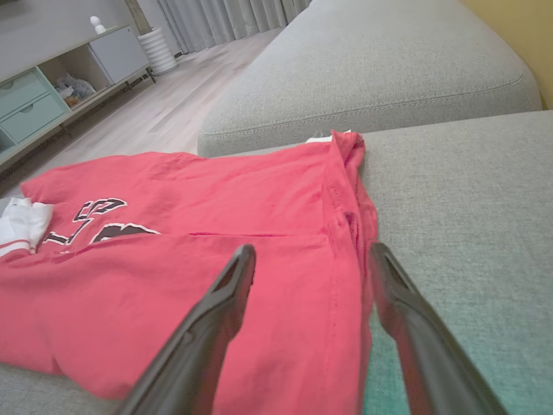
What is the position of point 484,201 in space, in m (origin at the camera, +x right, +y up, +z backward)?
(0.122, 0.004, -0.154)

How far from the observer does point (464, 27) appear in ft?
1.56

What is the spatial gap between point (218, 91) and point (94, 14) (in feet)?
5.35

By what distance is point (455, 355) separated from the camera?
57mm

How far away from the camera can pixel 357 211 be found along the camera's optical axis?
156mm

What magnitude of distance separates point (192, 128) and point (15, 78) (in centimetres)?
117.6

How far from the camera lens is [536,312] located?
101 mm

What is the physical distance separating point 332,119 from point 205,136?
22.3 centimetres

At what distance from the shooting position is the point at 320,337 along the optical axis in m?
0.12

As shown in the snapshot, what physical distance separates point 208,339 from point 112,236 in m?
0.18

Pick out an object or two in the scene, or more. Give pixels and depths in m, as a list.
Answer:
- pale cabinet (26, 98): 1.867 m
- red cloth (169, 277): 0.170 m

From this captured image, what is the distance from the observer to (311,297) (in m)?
0.13

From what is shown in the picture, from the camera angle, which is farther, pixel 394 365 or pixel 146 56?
pixel 146 56

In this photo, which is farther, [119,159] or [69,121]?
[69,121]

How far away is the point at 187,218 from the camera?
0.22 meters

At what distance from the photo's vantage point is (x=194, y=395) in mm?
60

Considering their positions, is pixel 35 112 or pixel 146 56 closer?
pixel 35 112

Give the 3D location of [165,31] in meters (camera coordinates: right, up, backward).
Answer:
(-1.216, 1.929, -3.398)
